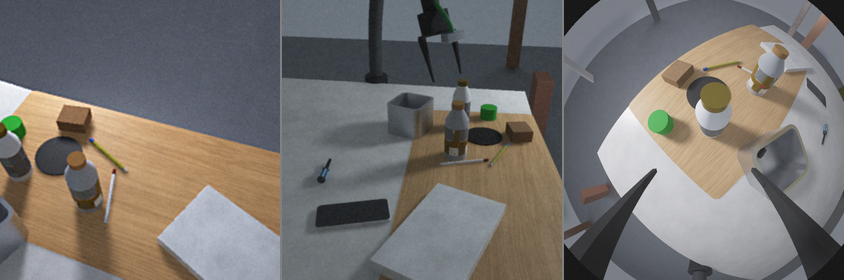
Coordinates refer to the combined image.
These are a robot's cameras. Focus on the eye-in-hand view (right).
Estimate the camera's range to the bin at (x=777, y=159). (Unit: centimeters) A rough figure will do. about 22 cm
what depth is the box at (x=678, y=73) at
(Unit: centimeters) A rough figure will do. about 22 cm
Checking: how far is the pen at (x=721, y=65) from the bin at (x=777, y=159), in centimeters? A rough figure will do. about 29 cm
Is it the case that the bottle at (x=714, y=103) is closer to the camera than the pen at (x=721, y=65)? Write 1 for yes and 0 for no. 1
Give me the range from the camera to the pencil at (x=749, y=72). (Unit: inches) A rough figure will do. about 10 in
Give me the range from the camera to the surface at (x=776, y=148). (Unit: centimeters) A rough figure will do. about 22 cm
